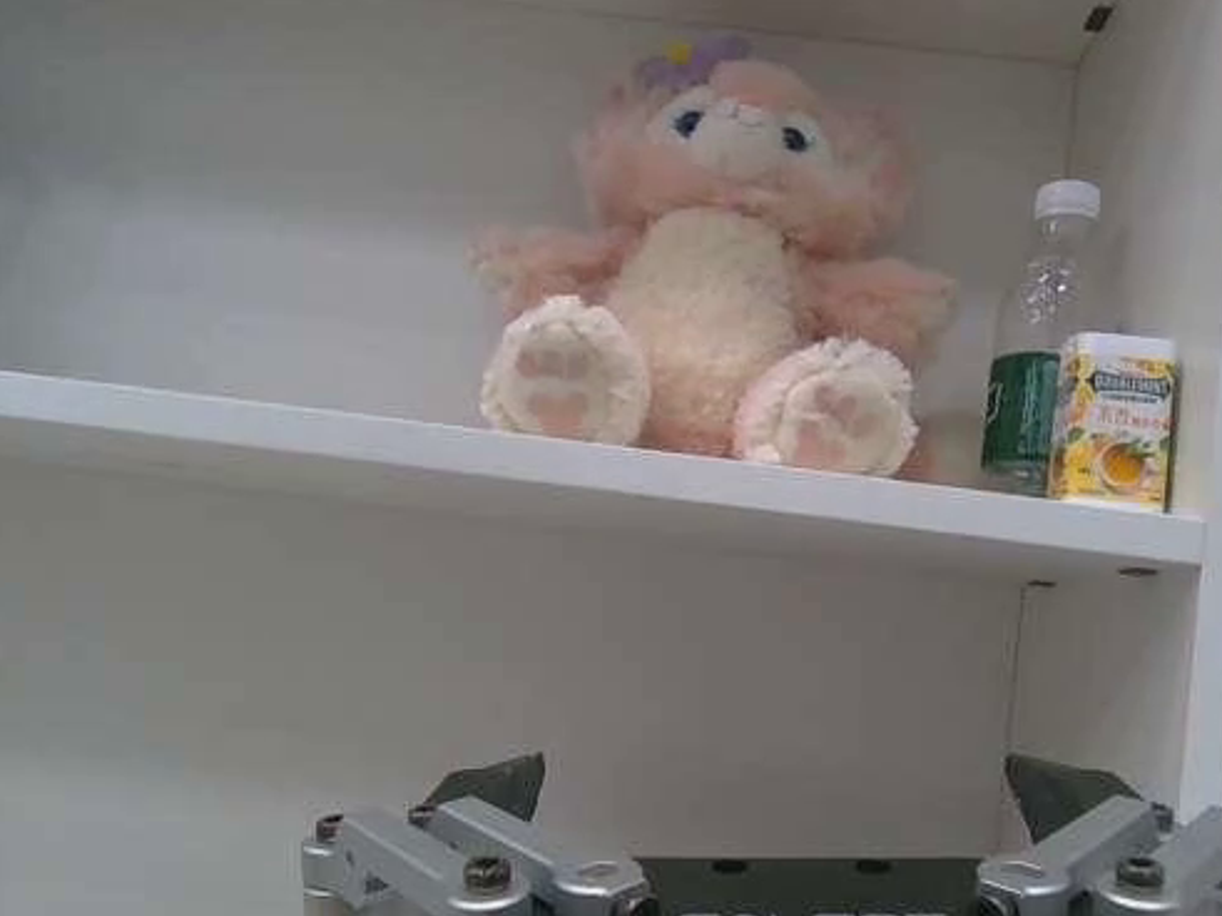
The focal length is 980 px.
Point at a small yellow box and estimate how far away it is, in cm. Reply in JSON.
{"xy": [1116, 379], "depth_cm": 41.3}
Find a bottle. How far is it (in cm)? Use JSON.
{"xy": [1036, 317], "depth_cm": 48.2}
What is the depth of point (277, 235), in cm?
63.1
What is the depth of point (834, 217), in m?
0.523
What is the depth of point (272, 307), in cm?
62.8
